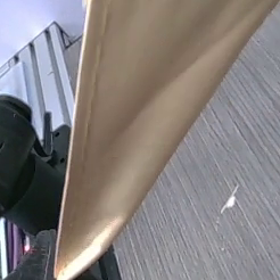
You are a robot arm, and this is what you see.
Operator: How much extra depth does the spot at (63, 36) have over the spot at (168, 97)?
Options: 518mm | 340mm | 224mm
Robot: 518mm
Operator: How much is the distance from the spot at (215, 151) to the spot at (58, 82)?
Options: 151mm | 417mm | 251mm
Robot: 251mm
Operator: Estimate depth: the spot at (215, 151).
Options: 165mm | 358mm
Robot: 358mm
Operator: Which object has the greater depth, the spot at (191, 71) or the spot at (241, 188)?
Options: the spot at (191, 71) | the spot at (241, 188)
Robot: the spot at (241, 188)
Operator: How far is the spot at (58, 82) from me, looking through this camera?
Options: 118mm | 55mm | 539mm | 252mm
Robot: 539mm
